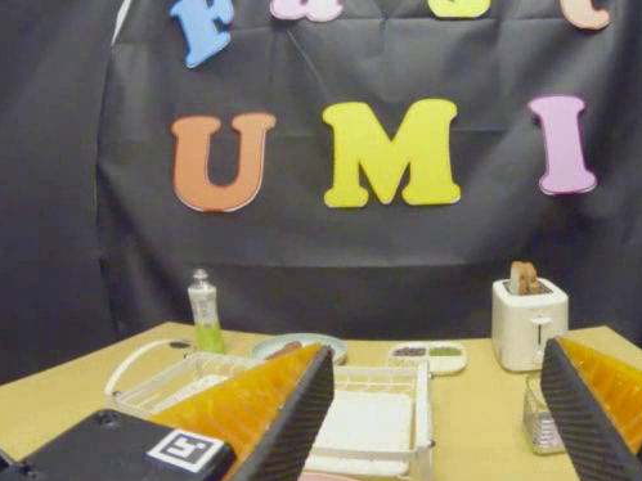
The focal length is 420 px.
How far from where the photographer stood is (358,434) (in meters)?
0.509

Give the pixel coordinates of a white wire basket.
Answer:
(173,374)

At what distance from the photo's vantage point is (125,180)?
1173mm

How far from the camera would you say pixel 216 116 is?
1.131 metres

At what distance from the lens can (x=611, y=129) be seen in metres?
0.880

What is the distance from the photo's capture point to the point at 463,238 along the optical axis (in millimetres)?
1000

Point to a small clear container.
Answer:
(541,425)

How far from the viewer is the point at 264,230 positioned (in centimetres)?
111.5

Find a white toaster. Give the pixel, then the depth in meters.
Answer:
(528, 323), 0.647 meters

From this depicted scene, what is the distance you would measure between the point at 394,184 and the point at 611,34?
2.777 feet

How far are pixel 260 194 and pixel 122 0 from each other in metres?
0.991

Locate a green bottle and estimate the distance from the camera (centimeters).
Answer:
[203, 313], 85.5 centimeters

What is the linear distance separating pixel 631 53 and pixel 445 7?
59.2 centimetres

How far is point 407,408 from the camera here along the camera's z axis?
1.858 ft

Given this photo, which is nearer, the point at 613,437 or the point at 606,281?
the point at 613,437

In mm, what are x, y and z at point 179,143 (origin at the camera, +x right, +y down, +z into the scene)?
(-436, -304, 1153)

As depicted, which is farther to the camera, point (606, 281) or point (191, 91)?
point (191, 91)

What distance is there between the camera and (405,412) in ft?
1.822

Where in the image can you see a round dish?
[299,345]

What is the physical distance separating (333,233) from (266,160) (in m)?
0.289

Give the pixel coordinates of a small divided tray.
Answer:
(430, 354)

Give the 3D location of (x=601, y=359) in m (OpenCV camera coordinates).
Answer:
(0.086, 0.049, 0.107)
